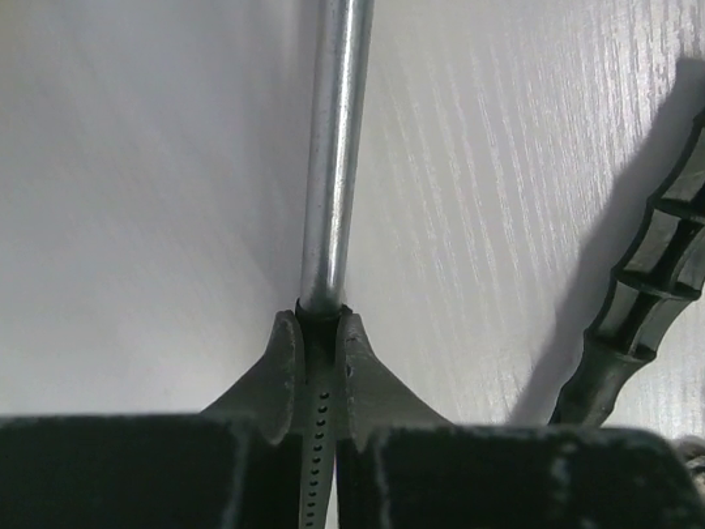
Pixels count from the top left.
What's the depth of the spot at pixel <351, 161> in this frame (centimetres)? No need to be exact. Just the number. 12
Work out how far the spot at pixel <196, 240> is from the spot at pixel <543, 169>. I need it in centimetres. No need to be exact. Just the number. 10
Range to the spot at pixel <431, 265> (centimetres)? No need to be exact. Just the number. 14
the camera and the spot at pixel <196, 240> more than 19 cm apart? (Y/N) N
